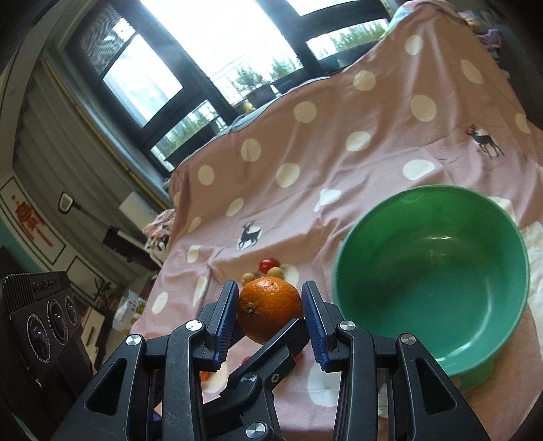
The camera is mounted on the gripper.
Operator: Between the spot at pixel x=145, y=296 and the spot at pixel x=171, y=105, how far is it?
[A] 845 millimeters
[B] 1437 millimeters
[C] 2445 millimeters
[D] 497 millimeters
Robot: [B]
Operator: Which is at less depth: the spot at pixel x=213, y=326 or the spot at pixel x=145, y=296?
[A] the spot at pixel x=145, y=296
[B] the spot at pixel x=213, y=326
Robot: [B]
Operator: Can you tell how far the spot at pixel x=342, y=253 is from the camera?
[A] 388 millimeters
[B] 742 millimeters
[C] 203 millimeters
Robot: [C]
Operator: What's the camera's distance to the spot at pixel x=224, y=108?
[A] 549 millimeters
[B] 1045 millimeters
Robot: [B]
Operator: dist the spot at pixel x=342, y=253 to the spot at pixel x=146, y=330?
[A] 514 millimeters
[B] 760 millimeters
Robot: [A]
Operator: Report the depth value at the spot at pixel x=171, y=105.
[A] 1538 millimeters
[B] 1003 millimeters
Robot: [B]
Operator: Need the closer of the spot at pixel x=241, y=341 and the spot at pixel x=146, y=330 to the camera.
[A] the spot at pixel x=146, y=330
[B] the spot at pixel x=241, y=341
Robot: [B]
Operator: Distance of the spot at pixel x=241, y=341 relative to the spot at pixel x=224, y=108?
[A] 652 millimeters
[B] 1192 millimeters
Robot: [B]
